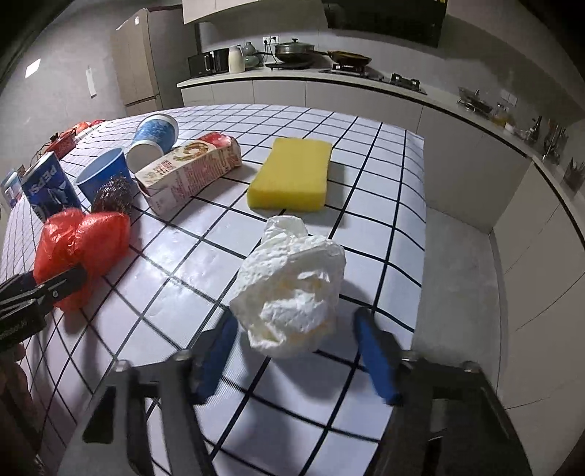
1. How far does the camera sit from the point at (381, 311) (cm)?
13.2 centimetres
2. Which is the more faraway one, the point at (249, 344) or the point at (467, 208)?
The point at (467, 208)
3. What depth does the camera see the point at (309, 436) at (cm)?
8.7 centimetres
4. From the camera, how far is the point at (442, 346) (cm)?
86.3 centimetres
5. Estimate the real-world distance between the point at (309, 436) and the point at (381, 311). Give it in cm.
8.6 centimetres
6. Any idea how far the point at (215, 372) is from the point at (249, 344) (cm)?
4.3 centimetres
7. Camera distance of the point at (215, 372) (cm)?
7.7 centimetres
8. how far away is the point at (325, 312) from the camera in this shot
Give it in cm.
9.1 centimetres
